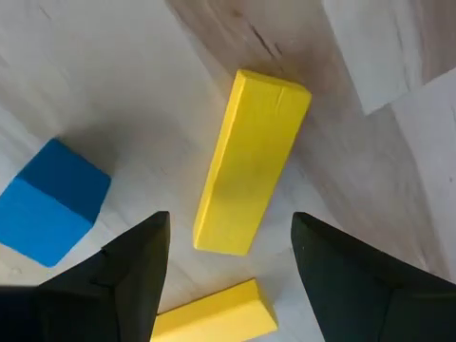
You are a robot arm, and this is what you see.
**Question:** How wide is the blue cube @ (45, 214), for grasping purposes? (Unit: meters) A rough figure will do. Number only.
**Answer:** 0.03

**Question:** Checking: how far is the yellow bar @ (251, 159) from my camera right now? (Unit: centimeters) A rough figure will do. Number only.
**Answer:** 11

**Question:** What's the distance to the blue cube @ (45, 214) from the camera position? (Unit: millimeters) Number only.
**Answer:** 102

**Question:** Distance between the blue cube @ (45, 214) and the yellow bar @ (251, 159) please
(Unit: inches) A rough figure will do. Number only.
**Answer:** 3

